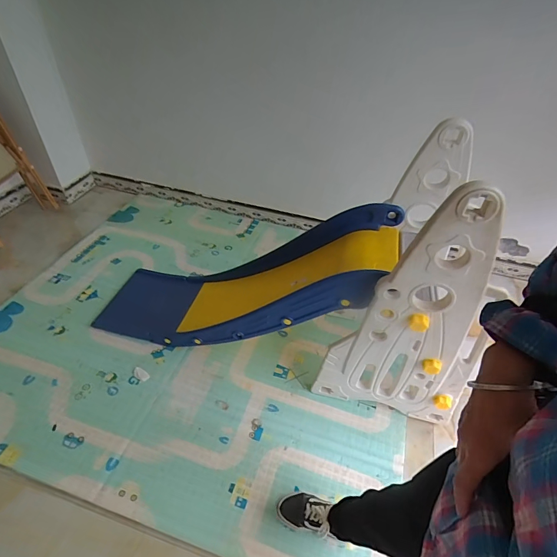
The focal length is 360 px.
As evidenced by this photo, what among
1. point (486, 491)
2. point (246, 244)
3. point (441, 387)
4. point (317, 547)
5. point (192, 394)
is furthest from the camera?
point (246, 244)

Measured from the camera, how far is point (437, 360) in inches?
41.83

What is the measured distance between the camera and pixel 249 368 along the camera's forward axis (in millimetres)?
1371

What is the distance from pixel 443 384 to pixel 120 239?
5.592 feet

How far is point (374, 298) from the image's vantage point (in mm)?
957

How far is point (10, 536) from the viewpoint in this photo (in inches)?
38.35

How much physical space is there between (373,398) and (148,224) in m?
1.55

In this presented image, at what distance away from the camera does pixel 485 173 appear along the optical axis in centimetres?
128.4

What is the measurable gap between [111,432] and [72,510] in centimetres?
22.4

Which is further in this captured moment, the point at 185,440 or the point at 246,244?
the point at 246,244

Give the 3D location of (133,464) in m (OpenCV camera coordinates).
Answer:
(-0.455, 0.586, 1.122)

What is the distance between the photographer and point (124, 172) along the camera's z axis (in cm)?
230.5

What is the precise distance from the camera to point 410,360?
1.09m

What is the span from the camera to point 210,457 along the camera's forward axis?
113.5cm

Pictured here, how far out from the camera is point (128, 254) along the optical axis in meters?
1.85

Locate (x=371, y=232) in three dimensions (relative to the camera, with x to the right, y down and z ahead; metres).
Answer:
(0.335, -0.165, 1.289)

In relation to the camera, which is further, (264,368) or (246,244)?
(246,244)

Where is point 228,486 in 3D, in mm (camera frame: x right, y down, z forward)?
(-151, 631, 1084)

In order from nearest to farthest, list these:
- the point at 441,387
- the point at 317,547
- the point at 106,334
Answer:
the point at 317,547
the point at 441,387
the point at 106,334

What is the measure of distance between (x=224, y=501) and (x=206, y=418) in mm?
269

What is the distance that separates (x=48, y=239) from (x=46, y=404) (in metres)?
1.17

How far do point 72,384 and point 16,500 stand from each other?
370mm

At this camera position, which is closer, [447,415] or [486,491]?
[486,491]
